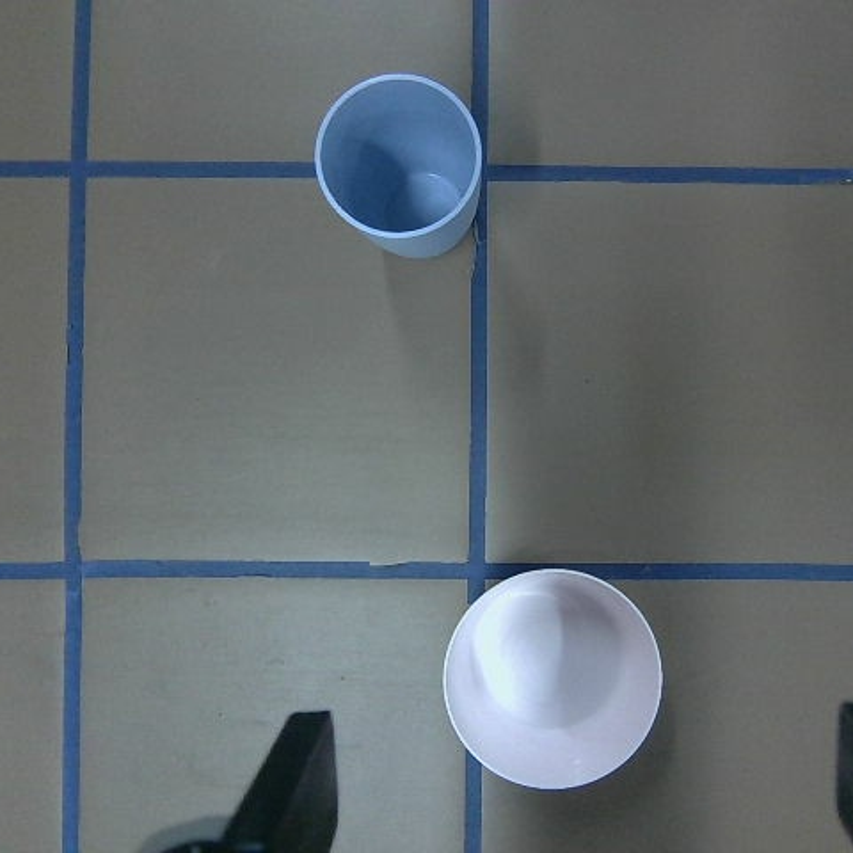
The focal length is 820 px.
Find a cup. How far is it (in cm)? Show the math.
Position in the image: (553, 661)
Edge pixels: (475, 756), (630, 602)
Size in the image = √((630 - 475)² + (756 - 602)²) = 218 px
True size ≈ 12.0 cm
Distance from the camera = focal length × true size / size in the image = 820 × 12.0 / 218 = 45.1 cm
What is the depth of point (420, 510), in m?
0.495
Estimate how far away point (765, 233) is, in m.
0.498
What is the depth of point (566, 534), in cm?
49.6
